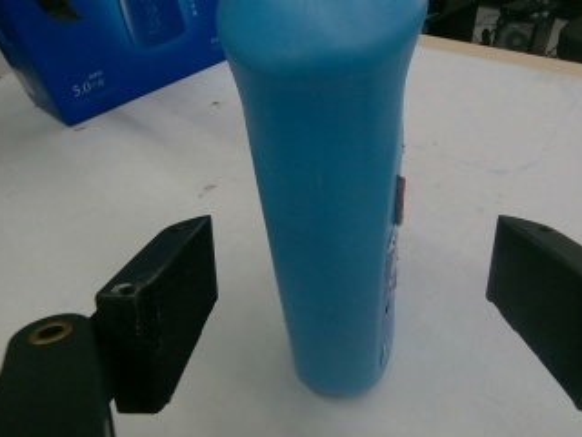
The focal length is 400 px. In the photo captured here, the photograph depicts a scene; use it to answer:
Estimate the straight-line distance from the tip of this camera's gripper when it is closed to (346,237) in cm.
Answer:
0.1

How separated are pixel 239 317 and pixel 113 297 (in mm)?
157

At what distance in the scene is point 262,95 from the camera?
0.293 ft

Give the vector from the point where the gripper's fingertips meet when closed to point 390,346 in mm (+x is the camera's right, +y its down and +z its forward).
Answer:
(30, 53, 70)

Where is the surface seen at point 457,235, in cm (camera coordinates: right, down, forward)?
(10.5, 1.1, 24.4)

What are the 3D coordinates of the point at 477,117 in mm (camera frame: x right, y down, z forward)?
(168, -91, 344)

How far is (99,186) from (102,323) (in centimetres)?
28.7

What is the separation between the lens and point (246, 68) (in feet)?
0.28

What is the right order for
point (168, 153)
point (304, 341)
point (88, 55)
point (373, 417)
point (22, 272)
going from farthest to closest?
point (88, 55) > point (168, 153) > point (22, 272) > point (373, 417) > point (304, 341)

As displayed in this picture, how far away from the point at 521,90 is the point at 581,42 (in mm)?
604

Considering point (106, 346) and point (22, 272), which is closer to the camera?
point (106, 346)

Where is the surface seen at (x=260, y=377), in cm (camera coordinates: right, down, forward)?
(-1.4, 7.7, 19.1)

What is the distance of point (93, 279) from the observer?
0.826 feet

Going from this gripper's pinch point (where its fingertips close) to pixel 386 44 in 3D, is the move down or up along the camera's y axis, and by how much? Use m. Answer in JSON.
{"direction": "up", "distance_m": 0.042}

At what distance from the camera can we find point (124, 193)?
12.39 inches

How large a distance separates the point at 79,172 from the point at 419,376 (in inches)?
12.24

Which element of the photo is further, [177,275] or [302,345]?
[302,345]

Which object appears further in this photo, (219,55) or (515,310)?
(219,55)

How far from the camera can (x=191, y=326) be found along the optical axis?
0.285 ft

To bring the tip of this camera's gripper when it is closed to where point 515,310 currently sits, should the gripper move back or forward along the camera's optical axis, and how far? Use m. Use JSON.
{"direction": "back", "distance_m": 0.023}

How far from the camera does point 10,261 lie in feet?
0.90

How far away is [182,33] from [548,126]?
0.38 meters

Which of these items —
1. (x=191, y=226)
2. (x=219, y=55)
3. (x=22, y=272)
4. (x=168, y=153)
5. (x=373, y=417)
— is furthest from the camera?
(x=219, y=55)

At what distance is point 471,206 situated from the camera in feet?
0.86

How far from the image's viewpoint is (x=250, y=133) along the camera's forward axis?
10.3 cm

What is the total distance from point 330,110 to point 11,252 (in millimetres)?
281

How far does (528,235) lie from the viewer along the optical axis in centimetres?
8.4
